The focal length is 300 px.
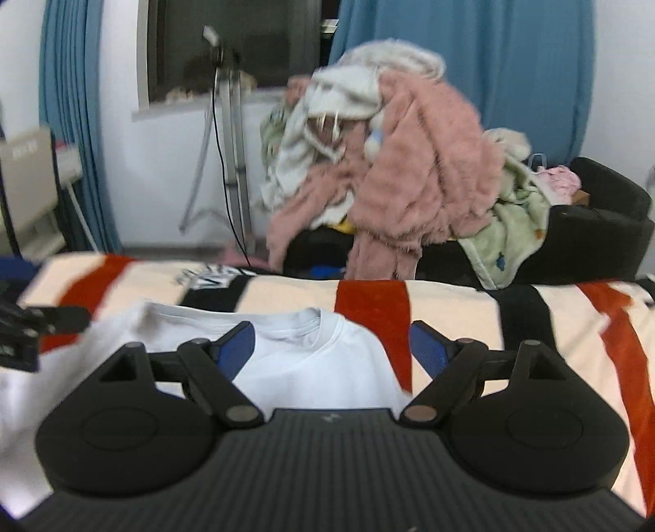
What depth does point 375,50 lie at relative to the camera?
0.897 metres

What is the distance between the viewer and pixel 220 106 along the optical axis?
1089 millimetres

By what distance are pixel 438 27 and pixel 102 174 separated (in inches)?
79.79

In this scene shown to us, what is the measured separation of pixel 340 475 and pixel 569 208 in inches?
40.72

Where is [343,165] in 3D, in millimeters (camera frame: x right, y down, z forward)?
(33, -271, 898)

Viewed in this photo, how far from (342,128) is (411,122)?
0.707 feet

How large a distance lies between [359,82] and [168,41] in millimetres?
1251

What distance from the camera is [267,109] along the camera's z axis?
4.091 ft

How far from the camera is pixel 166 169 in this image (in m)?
1.462

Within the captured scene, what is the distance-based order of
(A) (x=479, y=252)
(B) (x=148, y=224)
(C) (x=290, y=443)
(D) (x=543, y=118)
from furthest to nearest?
(B) (x=148, y=224) → (D) (x=543, y=118) → (A) (x=479, y=252) → (C) (x=290, y=443)

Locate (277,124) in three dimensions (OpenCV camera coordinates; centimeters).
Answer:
(-21.5, -50.6, 109.5)

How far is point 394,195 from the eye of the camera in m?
0.765

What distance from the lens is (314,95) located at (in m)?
0.865

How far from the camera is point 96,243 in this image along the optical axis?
1455 mm

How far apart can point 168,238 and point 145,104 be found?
2.704 feet

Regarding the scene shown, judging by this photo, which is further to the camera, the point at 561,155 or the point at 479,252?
the point at 561,155

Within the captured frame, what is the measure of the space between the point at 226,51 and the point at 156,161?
83.6 centimetres

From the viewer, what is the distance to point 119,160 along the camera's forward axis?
1.426 m

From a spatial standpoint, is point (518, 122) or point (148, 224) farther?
point (148, 224)

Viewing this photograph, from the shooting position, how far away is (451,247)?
2.872ft

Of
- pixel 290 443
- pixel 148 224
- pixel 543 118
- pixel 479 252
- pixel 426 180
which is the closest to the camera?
pixel 290 443

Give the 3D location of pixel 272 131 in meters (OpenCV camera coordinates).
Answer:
(-0.242, -0.490, 1.121)

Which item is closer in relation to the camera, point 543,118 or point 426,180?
point 426,180
